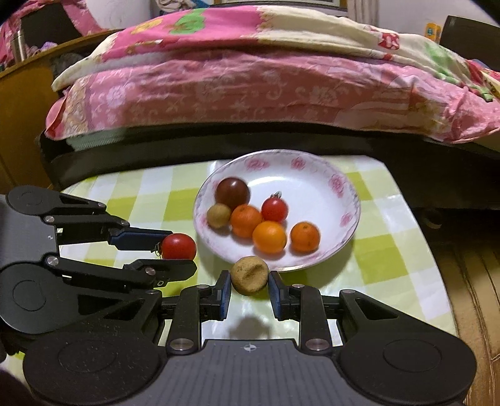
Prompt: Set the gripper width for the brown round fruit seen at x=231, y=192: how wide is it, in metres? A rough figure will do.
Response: 0.04 m

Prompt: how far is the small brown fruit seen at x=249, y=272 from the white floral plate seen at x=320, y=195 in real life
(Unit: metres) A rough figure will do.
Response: 0.18 m

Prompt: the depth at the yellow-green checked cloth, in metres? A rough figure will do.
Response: 0.22 m

